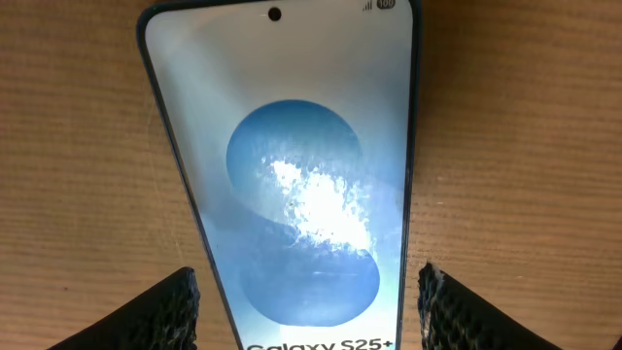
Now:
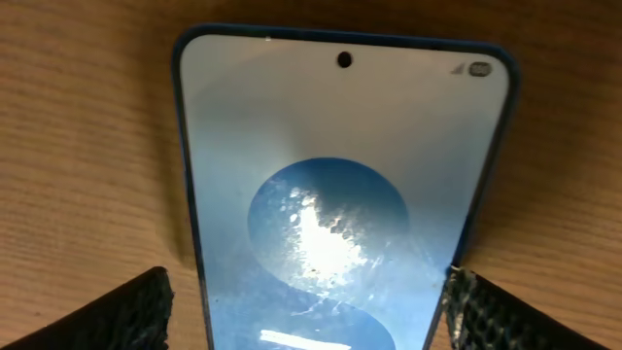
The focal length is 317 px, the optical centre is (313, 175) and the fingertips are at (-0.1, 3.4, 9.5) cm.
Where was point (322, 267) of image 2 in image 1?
[297, 200]
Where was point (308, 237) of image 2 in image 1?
[280, 175]
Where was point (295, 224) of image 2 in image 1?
[267, 164]
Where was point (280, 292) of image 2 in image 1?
[268, 229]
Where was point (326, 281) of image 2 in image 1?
[304, 213]
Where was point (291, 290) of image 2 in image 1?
[276, 226]
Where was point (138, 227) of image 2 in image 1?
[138, 197]
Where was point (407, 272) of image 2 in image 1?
[370, 193]
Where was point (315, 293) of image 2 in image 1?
[297, 225]
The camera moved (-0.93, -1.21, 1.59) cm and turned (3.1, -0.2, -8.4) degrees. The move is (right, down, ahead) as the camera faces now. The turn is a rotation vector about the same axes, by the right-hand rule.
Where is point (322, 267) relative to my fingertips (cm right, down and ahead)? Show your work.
Same point in image 1: (297, 200)
Lens distortion: small
Corrected for the turn = (297, 200) rotated by (-3.1, 0.2, 8.4) degrees = (293, 215)
Disparity in y = 215 − 267 = -52 px
Pixels from centre = 215 − 175 = 40 px
Depth = (focal length × move down − pixels from centre × move ahead) / disparity = (317 × (-1.21) − 40 × 1.59) / (-52) = (-383.57 − 63.6) / (-52) = -447.17 / (-52) = 8.6 cm
Right of the camera = (x − centre x) × depth / focal length = (322 − 313) × 8.6 / 317 = 0.2 cm
Down from the camera = (y − centre y) × depth / focal length = (267 − 175) × 8.6 / 317 = 2.5 cm
Offset = (right, down, depth) − fingertips = (0.2, 2.5, 8.6) − (-0.1, 3.4, 9.5) = (0.3, -0.9, -0.9) cm
Between the fingers? maybe
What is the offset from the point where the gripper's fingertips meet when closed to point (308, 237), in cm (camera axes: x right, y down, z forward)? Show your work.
Same point in image 1: (280, 175)
Lens distortion: small
Corrected for the turn = (280, 175) rotated by (-3.1, 0.2, 8.4) degrees = (280, 187)
Disparity in y = 187 − 237 = -50 px
Pixels from centre = 187 − 175 = 12 px
Depth = (focal length × move down − pixels from centre × move ahead) / disparity = (317 × (-1.21) − 12 × 1.59) / (-50) = (-383.57 − 19.08) / (-50) = -402.65 / (-50) = 8.1 cm
Right of the camera = (x − centre x) × depth / focal length = (308 − 313) × 8.1 / 317 = -0.1 cm
Down from the camera = (y − centre y) × depth / focal length = (237 − 175) × 8.1 / 317 = 1.6 cm
Offset = (right, down, depth) − fingertips = (-0.1, 1.6, 8.1) − (-0.1, 3.4, 9.5) = (0.0, -1.8, -1.4) cm
Between the fingers? no
